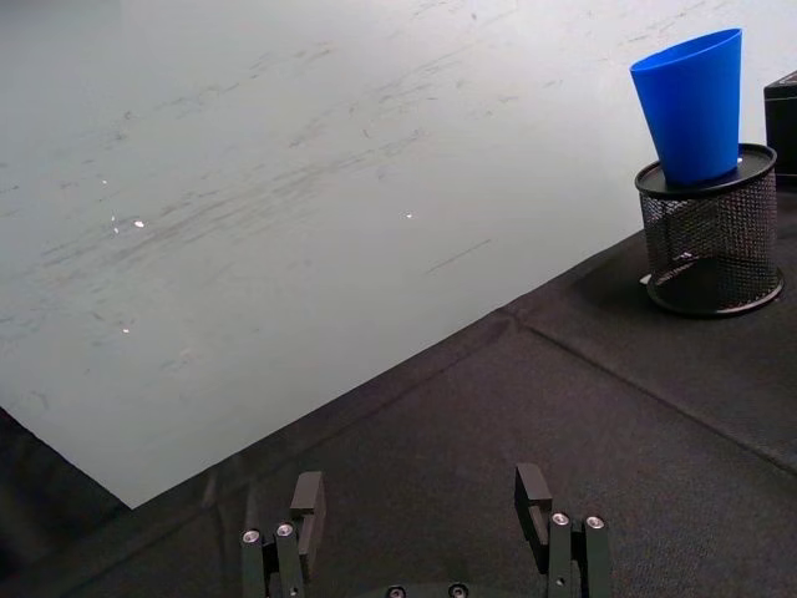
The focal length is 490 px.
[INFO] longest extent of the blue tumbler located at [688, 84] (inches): 4
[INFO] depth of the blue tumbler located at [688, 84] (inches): 12
